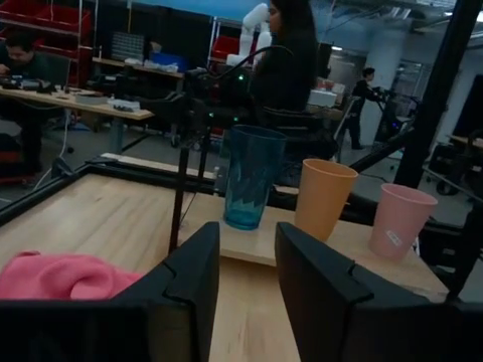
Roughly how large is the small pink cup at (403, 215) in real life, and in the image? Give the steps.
Real size ≈ 12.2 cm
Edges: (391, 260), (411, 188)
Apparent size = √((411 − 391)² + (260 − 188)²) = 75 px
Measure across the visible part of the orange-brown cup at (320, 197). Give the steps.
Real size ≈ 6.9 cm
Edges: (300, 189), (342, 207)
Apparent size = √((342 − 300)² + (207 − 189)²) = 46 px
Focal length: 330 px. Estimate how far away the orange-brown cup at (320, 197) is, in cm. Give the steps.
Distance from the camera = focal length × real size / apparent size = 330 × 6.9 / 46 = 49.5 cm
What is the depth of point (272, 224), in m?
0.58
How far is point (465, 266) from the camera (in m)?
0.75
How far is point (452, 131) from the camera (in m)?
4.48
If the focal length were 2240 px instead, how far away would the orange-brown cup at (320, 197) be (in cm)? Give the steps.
Distance from the camera = focal length × real size / apparent size = 2240 × 6.9 / 46 = 336.0 cm
